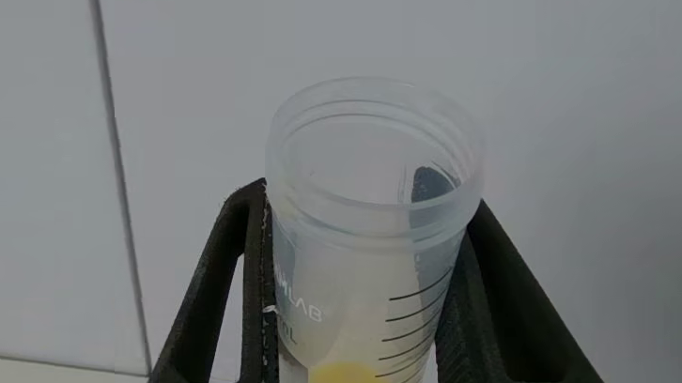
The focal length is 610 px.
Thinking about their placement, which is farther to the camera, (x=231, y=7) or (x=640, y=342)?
(x=640, y=342)

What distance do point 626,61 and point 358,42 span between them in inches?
4.45

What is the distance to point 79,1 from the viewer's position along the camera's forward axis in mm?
257

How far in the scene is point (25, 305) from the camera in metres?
0.394

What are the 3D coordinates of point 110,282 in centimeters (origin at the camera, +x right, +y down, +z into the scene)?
(-14.6, 5.7, 37.5)

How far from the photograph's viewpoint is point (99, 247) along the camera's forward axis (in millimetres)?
356

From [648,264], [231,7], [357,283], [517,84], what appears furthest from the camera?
[648,264]

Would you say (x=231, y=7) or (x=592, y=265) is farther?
(x=592, y=265)

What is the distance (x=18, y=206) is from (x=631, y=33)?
32.2 centimetres

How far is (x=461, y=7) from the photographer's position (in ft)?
0.841

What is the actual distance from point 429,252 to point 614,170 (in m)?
0.240

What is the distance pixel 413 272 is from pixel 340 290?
0.012 meters

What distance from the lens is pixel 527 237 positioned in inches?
13.20

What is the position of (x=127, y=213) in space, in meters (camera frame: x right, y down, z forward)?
(-0.121, 0.012, 0.337)

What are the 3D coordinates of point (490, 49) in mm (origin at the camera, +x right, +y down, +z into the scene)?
(63, -60, 267)

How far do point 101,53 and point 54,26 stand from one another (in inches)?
0.89

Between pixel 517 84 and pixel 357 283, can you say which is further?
pixel 517 84

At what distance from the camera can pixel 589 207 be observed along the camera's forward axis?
0.321 meters

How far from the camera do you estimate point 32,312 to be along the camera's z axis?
0.400m

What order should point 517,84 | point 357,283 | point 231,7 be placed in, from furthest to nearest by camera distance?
point 517,84
point 231,7
point 357,283

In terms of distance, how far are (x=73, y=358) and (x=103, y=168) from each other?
0.189 meters

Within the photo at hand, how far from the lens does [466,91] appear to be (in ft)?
0.920

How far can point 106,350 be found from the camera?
42.0 cm
